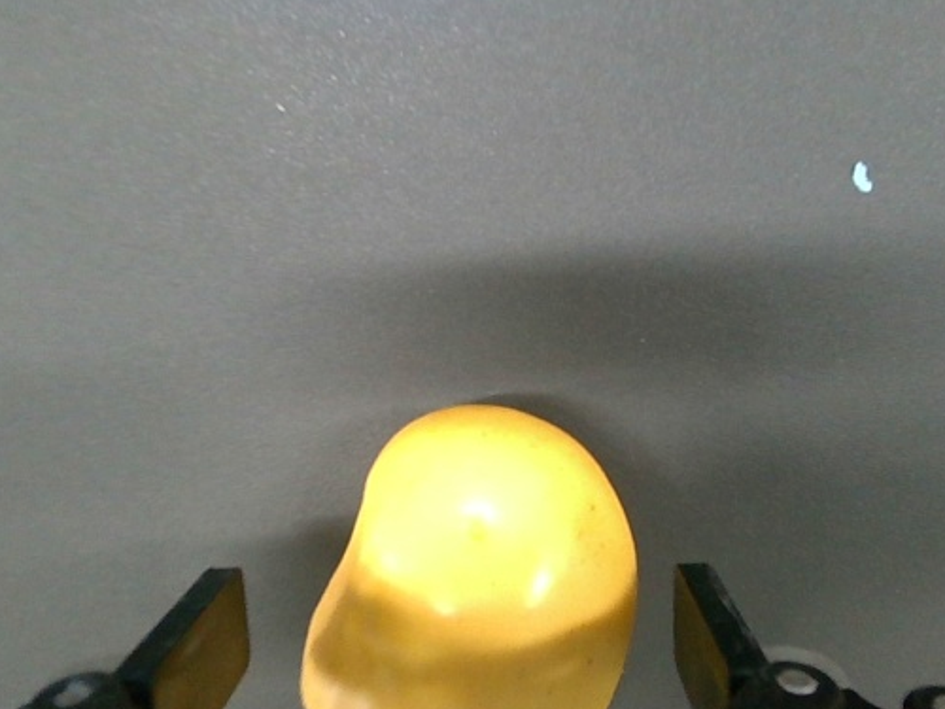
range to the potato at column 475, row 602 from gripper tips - 3.7 cm.
